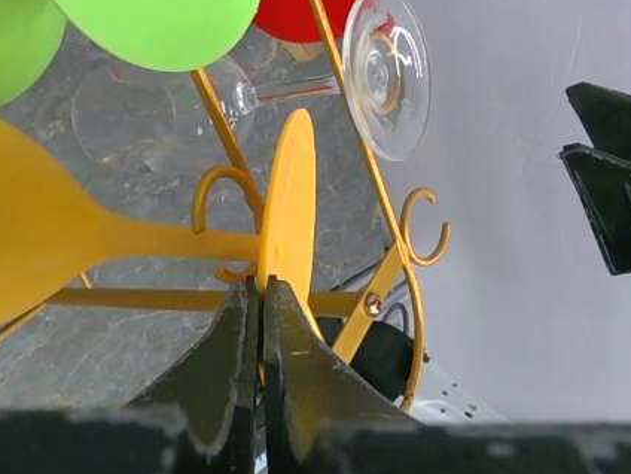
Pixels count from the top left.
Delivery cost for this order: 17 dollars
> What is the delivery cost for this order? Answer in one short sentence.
The delivery cost is 17 dollars.
> Can you tell how far the rack seen at (384, 282) is from the camera, in inches? A rough figure will do. Spell it out.
Ten inches
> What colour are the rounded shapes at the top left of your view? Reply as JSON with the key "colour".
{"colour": "light green"}
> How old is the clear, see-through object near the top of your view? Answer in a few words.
Can't tell its age from the photo.
> Give me the depth of the spot at (67, 228). (Unit: inches) A rough figure will do. Spell it out.
Seven inches
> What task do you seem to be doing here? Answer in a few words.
Handling wine glasses at a rack.
> What is the distance between the camera and the spot at (363, 0), in inches? A rough figure will do. Spell it out.
Ten inches
